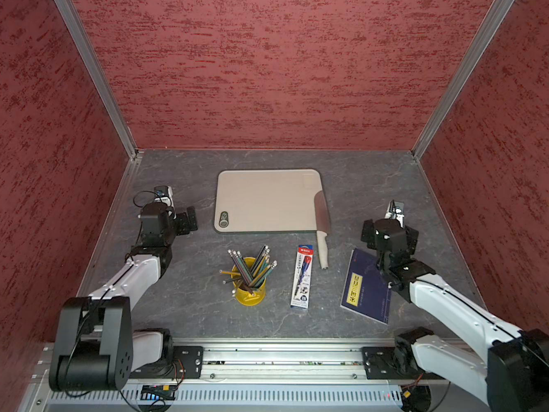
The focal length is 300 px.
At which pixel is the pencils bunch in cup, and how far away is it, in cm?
(249, 280), 81.6 cm
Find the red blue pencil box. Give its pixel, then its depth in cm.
(303, 265), 90.7 cm
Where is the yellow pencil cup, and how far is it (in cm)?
(243, 295), 76.9 cm
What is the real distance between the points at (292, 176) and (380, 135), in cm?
40.5
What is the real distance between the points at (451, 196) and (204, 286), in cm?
89.7
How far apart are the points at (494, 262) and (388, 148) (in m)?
0.57
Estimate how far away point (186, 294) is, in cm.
86.6
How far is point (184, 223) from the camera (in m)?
0.82
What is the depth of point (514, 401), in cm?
40.6
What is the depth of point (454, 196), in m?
1.04
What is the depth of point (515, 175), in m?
0.80
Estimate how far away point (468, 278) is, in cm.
95.7
